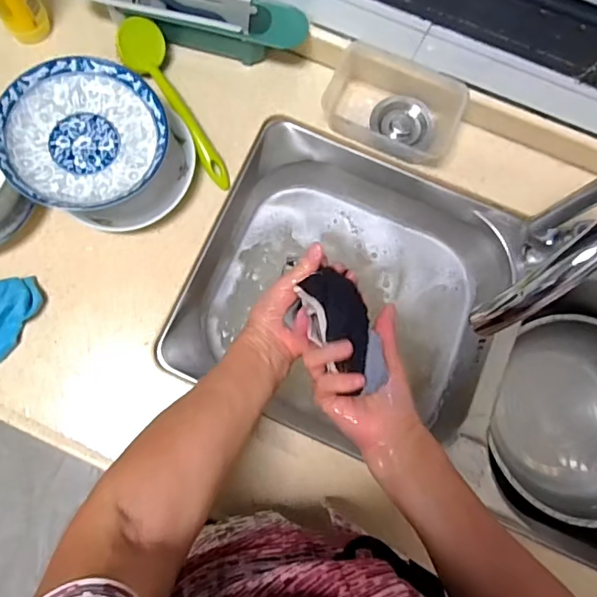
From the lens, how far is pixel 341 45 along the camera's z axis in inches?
25.21

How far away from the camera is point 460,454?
63.5 cm

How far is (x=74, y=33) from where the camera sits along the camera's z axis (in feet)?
2.141

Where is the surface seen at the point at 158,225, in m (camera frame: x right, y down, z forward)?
(-0.179, -0.095, 0.620)

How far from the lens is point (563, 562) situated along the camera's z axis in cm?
61.6

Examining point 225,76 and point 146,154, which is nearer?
point 146,154

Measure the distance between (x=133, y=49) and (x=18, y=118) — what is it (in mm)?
182

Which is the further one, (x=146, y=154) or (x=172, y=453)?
(x=146, y=154)

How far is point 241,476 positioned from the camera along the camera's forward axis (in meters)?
0.574

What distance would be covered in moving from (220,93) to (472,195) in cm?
36.4

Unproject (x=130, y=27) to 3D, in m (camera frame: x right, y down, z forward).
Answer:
(-0.214, -0.344, 0.597)

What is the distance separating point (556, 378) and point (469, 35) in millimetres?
513

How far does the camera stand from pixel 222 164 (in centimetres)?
63.3

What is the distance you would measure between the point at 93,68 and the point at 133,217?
0.177 meters

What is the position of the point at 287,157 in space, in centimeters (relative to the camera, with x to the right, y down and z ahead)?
(-1.7, -19.5, 67.8)

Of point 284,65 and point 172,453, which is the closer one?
point 172,453

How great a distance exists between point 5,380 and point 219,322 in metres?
0.281

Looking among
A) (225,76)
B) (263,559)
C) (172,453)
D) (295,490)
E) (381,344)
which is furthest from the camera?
(225,76)

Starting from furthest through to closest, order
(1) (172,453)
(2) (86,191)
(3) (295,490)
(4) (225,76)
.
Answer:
(4) (225,76) → (3) (295,490) → (2) (86,191) → (1) (172,453)

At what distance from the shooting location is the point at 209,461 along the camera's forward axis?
38.3 cm

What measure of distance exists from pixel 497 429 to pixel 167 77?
693 millimetres

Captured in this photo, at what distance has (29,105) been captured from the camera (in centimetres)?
52.1

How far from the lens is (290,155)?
67.5cm
